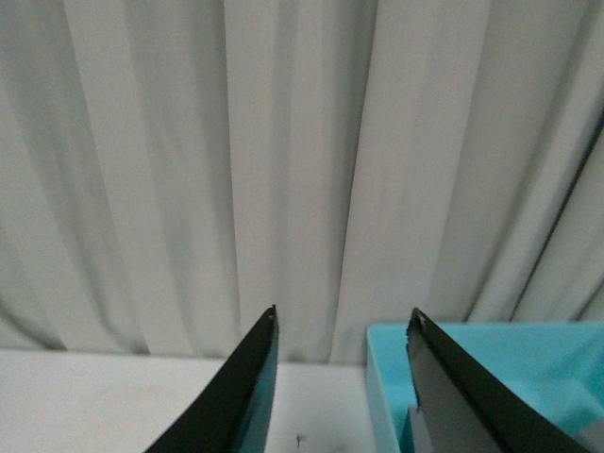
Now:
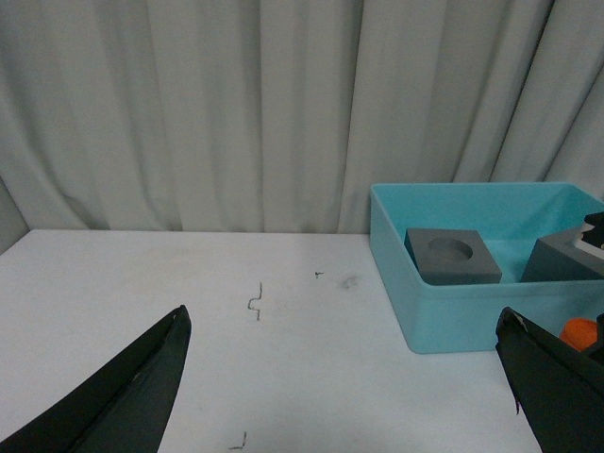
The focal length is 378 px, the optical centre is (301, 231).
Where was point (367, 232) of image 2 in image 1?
[364, 366]
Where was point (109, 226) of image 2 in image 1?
[64, 346]
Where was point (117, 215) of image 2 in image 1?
[72, 337]
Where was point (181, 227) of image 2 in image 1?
[148, 351]
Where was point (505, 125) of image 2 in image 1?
[534, 261]
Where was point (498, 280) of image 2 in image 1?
out of view
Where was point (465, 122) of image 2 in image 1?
[485, 258]
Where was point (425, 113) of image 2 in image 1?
[436, 253]
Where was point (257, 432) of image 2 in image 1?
out of view
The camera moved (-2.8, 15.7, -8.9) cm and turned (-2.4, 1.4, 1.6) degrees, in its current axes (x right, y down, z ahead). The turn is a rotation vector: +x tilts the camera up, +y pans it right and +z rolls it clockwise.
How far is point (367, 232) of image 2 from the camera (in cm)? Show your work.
Match in image 1: (364, 366)
Lens distortion: small
Corrected for the turn = (364, 366) rotated by (2.4, -1.4, -1.6) degrees = (357, 346)
Disparity in y = 346 - 232 = 114 px
Pixels from centre = 346 - 231 = 115 px
Depth = (focal length * move down - pixels from centre * move ahead) / disparity = (378 * 15.7 - 115 * (-8.9)) / 114 = (5934.6 - (-1023.5)) / 114 = 6958.1 / 114 = 61.0 cm
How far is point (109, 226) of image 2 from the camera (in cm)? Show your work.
Match in image 1: (64, 346)
Lens distortion: small
Corrected for the turn = (64, 346) rotated by (2.4, -1.4, -1.6) degrees = (57, 337)
Disparity in y = 337 - 226 = 111 px
Pixels from centre = 337 - 231 = 106 px
Depth = (focal length * move down - pixels from centre * move ahead) / disparity = (378 * 15.7 - 106 * (-8.9)) / 111 = (5934.6 - (-943.4)) / 111 = 6878 / 111 = 62.0 cm
